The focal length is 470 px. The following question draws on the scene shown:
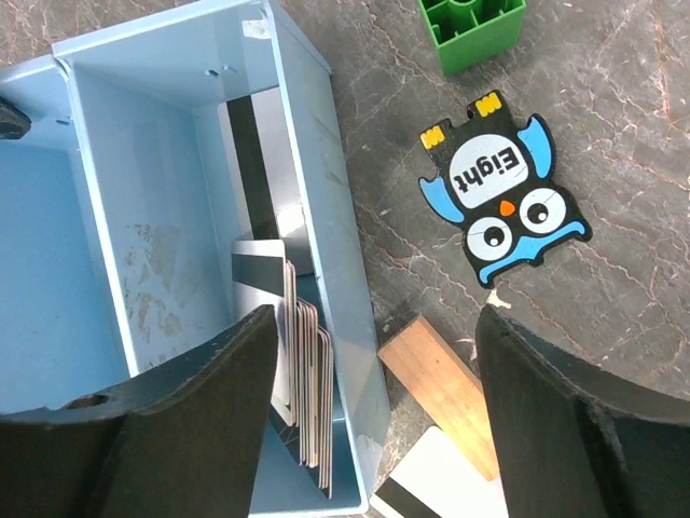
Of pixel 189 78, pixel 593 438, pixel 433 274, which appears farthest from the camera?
pixel 433 274

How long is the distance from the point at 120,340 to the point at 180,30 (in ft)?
0.54

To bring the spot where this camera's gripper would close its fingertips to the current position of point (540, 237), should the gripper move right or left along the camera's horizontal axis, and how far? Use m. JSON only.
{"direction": "right", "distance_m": 0.067}

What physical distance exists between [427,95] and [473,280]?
0.08m

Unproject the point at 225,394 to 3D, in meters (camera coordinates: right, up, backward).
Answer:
(-0.025, -0.029, -0.100)

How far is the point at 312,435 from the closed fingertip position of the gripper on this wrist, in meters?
0.05

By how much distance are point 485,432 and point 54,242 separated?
0.21 metres

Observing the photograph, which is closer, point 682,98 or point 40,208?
point 682,98

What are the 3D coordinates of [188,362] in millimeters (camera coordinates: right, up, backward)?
(-32, -21, -100)

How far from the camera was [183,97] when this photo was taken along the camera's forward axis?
202 mm

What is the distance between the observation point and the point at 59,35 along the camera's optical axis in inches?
9.74

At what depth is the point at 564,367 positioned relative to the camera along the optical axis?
9.0 centimetres

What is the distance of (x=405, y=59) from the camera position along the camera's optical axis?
20.2cm

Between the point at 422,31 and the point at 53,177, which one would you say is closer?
the point at 422,31

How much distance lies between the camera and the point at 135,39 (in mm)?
152

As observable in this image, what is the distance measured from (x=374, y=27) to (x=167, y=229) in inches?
4.85

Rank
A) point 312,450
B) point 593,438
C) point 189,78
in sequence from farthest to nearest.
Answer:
point 189,78 > point 312,450 > point 593,438

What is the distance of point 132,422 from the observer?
0.07 meters

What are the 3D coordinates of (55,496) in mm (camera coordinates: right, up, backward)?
(-33, -27, -55)

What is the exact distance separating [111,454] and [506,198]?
0.16m

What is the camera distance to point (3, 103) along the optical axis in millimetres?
174

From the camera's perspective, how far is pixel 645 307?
186mm

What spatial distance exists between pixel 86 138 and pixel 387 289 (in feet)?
0.43

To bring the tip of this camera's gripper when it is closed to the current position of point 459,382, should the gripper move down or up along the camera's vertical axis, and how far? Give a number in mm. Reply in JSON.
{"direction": "down", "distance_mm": 36}

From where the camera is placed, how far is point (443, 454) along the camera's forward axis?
216 mm

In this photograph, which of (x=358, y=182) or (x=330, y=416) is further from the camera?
(x=358, y=182)

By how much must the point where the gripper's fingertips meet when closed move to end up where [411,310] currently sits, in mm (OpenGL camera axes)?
(20, -6, -64)
